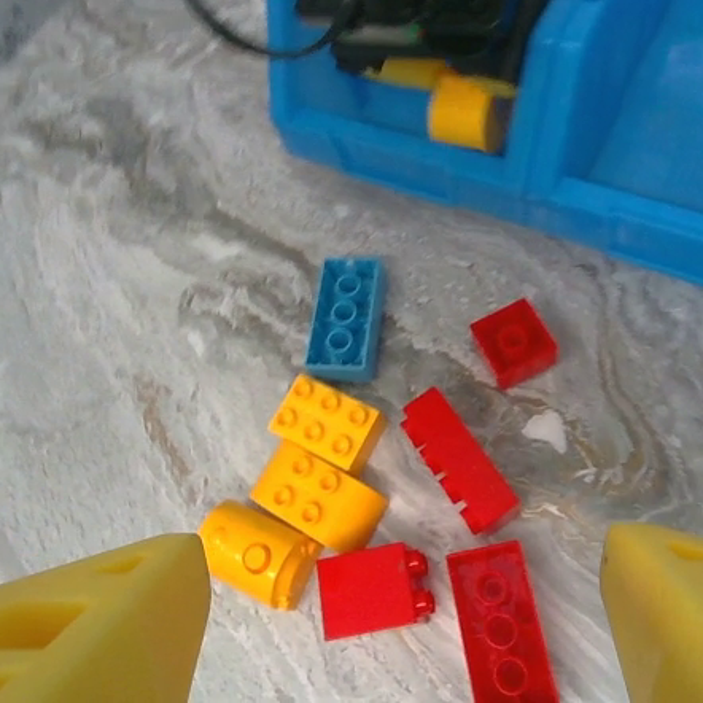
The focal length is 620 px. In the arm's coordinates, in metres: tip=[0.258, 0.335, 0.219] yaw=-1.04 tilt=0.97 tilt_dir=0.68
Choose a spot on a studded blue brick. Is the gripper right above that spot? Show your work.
Studded blue brick: pixel (353, 285)
Where the gripper would land: (498, 624)
Gap right in the image ≈ -0.061 m
Gap up in the image ≈ 0.165 m
Image right, in the arm's axes = (cos(yaw), sin(yaw)) = (cos(-1.04), sin(-1.04)) = (0.506, -0.862)
Image up, in the arm's axes = (-sin(yaw), cos(yaw)) = (0.862, 0.506)
Move = gap right · image right + gap up · image up = -0.061 · (0.506, -0.862) + 0.165 · (0.862, 0.506) = (0.111, 0.136) m
New position = tip + move = (0.258, 0.335) + (0.111, 0.136) = (0.369, 0.471) m
Length of the move = √(0.111² + 0.136²) = 0.176 m
Lined up (within 0.02 m)? 0.176 ≥ 0.02, so no
